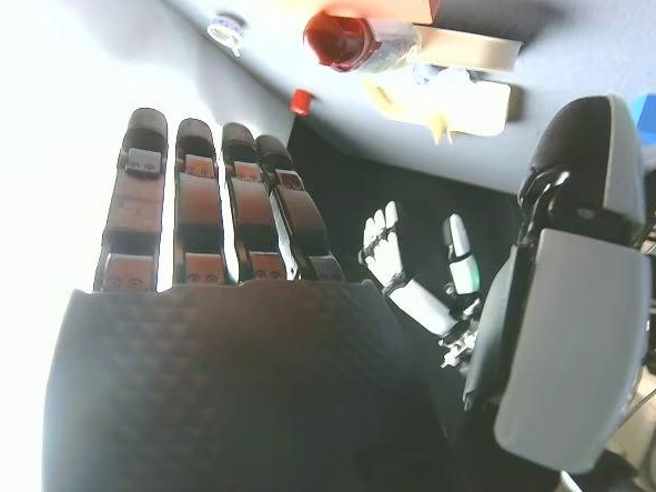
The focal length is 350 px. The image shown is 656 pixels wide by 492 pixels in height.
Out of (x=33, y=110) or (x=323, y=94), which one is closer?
(x=33, y=110)

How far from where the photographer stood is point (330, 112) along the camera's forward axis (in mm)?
688

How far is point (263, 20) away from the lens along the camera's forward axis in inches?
17.15

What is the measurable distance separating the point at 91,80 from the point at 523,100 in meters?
0.540

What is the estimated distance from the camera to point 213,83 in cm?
57.5

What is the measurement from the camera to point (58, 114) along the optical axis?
1.414ft

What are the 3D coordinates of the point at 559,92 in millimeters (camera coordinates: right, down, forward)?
(247, -163, 368)

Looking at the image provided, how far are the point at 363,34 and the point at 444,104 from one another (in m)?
0.318

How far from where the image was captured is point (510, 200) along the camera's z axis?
2.615 ft

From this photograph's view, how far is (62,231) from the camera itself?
1.529 ft

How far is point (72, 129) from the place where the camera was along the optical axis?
446mm

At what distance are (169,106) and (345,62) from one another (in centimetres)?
43.6

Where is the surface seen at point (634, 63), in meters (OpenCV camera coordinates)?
(0.263, -0.156, 0.291)

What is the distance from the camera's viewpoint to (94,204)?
489 millimetres

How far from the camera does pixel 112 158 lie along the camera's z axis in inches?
19.32

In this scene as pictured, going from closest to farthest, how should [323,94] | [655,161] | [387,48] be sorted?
[387,48] < [655,161] < [323,94]

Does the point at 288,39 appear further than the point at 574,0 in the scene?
Yes

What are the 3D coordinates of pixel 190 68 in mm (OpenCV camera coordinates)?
(-212, -273, 538)

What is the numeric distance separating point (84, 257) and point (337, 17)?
0.495 meters

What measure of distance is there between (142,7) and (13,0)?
144 millimetres

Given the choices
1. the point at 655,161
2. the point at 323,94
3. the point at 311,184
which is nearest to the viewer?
the point at 655,161

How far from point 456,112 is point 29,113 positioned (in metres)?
0.536

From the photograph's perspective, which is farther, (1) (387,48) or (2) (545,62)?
(2) (545,62)
